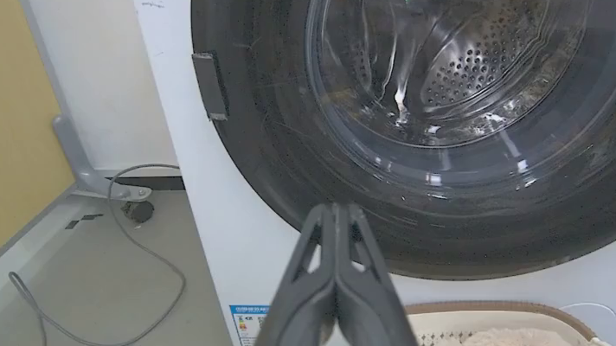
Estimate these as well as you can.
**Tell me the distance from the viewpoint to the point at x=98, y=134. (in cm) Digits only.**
113.2

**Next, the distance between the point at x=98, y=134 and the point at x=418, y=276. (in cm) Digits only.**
95.0

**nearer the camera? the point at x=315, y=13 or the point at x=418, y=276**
point at x=315, y=13

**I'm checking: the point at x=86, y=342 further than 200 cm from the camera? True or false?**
false

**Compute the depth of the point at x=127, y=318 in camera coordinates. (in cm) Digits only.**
81.2

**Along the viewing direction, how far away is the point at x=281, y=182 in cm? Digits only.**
45.1

